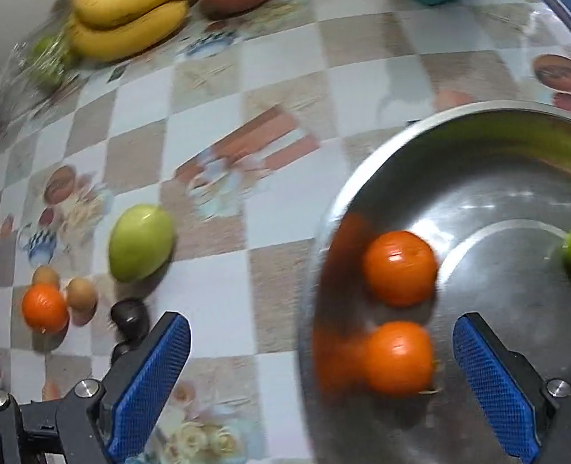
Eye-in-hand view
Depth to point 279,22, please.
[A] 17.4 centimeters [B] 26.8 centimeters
B
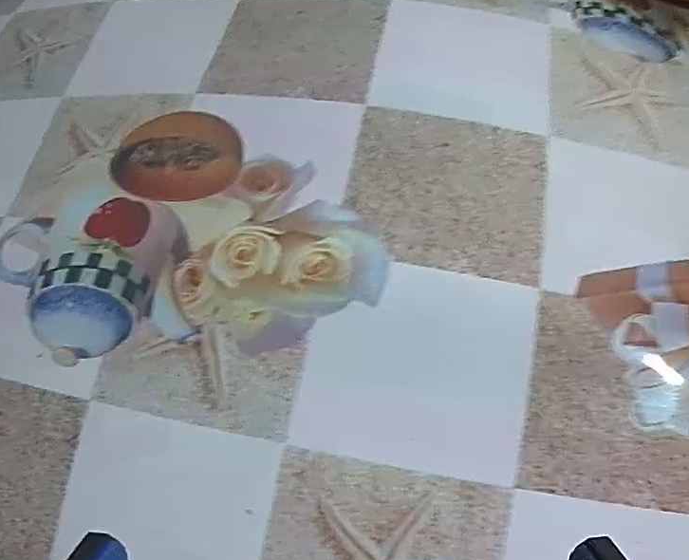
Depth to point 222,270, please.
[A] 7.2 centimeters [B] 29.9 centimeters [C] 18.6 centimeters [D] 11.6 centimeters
C
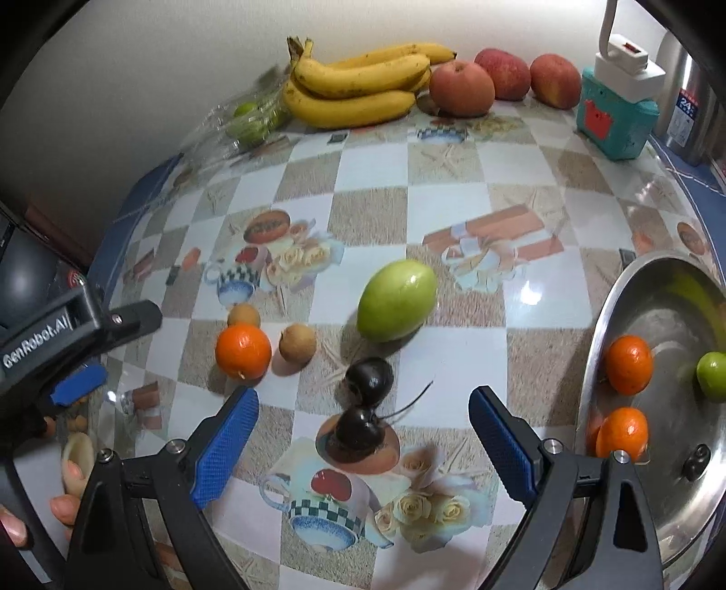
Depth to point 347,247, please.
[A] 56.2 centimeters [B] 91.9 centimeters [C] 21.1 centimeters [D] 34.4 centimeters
C
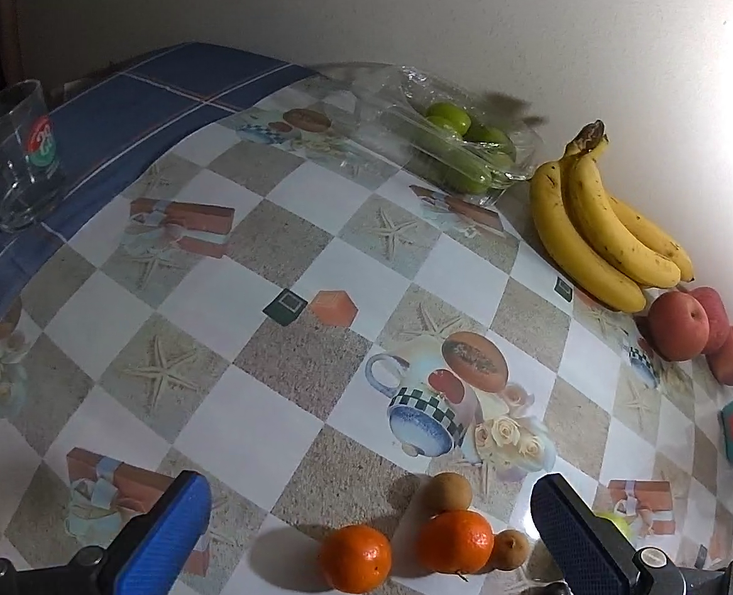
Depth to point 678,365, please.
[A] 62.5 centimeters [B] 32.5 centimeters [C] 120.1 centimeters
B
